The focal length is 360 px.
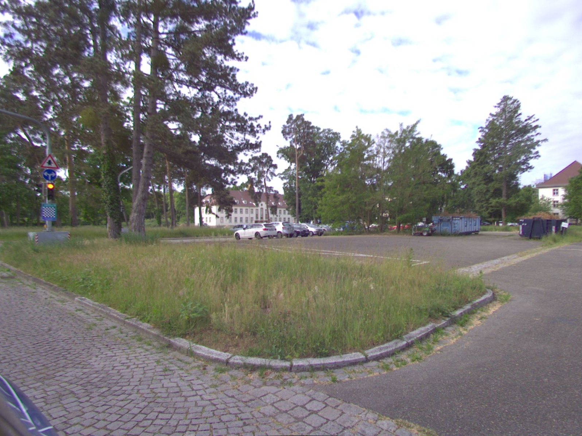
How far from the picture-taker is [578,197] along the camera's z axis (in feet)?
207

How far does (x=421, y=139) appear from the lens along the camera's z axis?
32570 millimetres

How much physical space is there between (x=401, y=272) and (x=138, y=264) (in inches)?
216

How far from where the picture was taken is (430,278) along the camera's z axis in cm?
763

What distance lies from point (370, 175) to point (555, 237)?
50.8 feet

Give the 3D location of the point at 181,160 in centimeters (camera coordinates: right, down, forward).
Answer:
(-766, -391, 2569)

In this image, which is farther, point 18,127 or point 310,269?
point 18,127

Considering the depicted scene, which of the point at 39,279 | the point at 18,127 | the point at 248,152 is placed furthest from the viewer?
the point at 18,127

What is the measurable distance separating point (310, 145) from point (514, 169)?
143 ft

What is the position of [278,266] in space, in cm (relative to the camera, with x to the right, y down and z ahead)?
(-25, 98, 752)

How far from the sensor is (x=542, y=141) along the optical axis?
76.2m

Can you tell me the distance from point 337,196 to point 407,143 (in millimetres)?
8443

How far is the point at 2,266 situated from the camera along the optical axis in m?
13.8

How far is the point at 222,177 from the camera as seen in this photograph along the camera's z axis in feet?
82.5

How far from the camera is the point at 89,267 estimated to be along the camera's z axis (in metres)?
8.95

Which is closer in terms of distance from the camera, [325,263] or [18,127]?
[325,263]

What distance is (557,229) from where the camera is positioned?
26926 mm

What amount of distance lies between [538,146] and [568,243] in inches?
2531

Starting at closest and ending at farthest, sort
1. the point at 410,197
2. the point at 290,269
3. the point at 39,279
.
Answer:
the point at 290,269
the point at 39,279
the point at 410,197

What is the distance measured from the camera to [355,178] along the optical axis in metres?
35.5

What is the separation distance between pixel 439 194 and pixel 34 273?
28.9 meters

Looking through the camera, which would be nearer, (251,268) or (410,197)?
(251,268)

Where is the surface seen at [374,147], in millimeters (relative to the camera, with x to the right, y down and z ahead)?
(7701, -6279, 33024)
